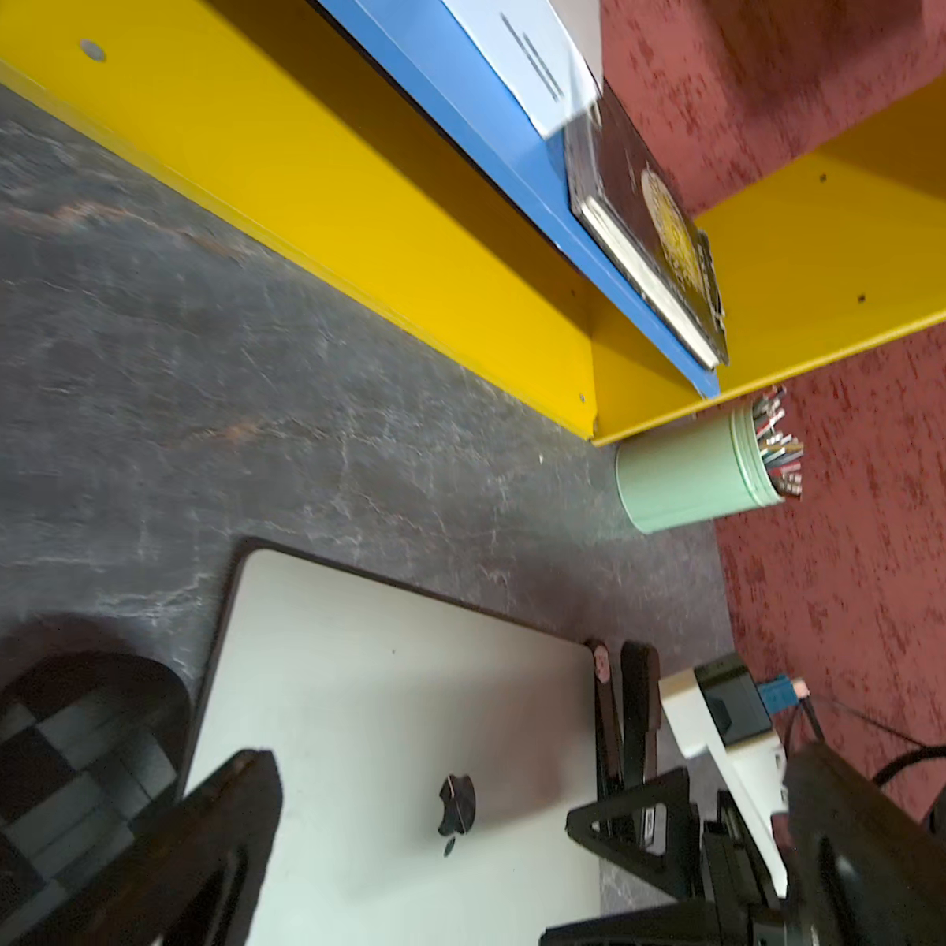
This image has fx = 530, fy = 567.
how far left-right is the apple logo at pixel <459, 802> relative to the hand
1.6in to the left
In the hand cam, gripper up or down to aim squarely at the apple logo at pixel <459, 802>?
Down
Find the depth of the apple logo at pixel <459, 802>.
12.3in
